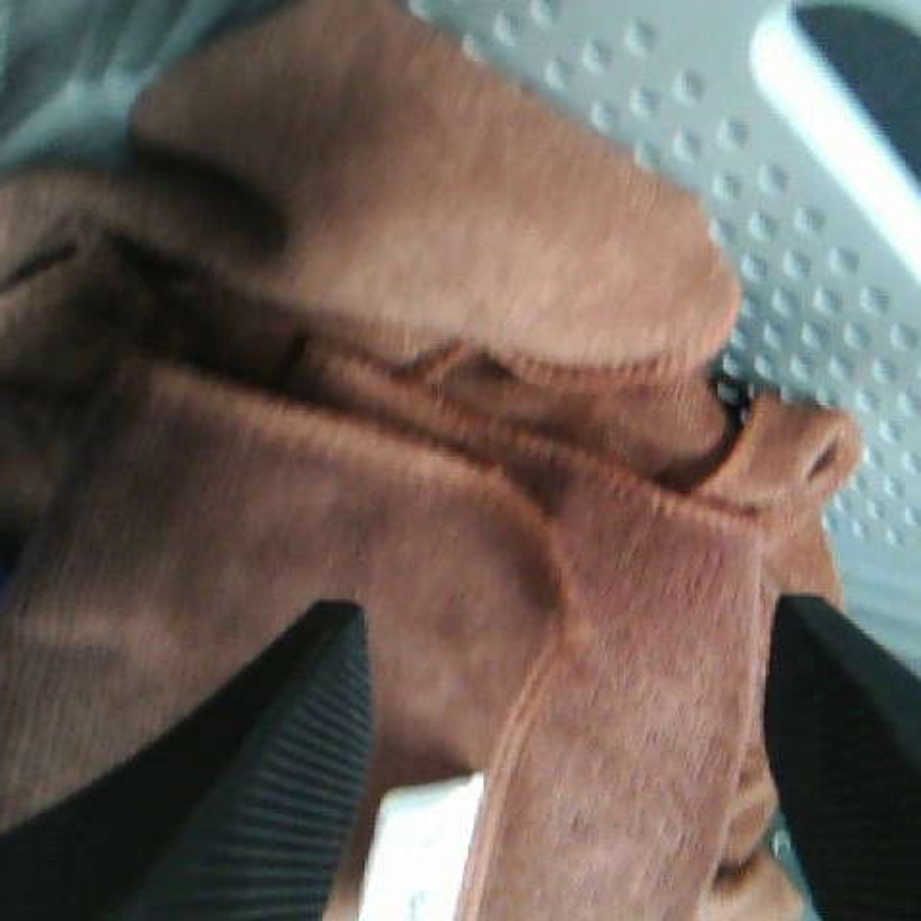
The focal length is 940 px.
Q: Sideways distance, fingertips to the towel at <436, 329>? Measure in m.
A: left: 0.019
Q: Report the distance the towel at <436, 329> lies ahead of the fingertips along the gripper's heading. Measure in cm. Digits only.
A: 3.9
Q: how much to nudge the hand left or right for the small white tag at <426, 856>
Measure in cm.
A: left: 2.0
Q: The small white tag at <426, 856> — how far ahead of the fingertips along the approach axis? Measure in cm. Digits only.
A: 0.8
